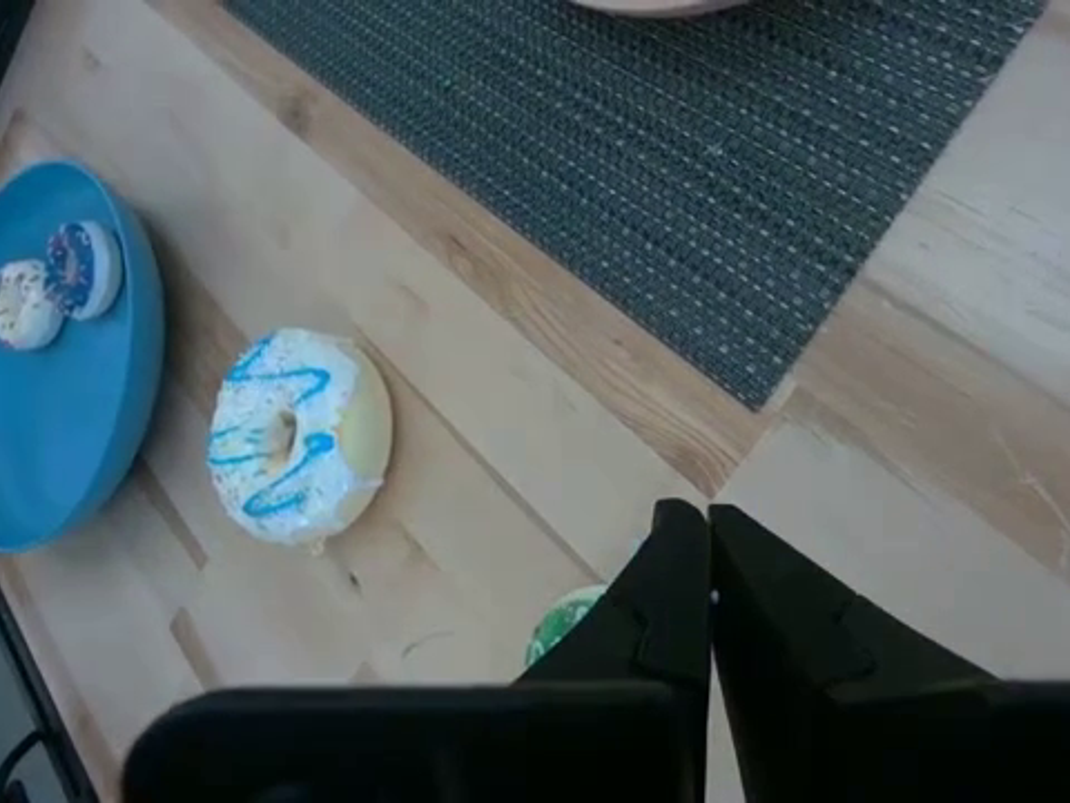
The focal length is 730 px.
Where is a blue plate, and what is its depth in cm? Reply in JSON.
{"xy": [41, 411], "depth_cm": 39.5}
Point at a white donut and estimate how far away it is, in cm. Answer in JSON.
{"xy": [299, 442], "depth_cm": 26.1}
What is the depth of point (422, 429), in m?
0.274
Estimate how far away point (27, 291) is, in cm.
37.8
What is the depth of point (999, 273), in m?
0.187
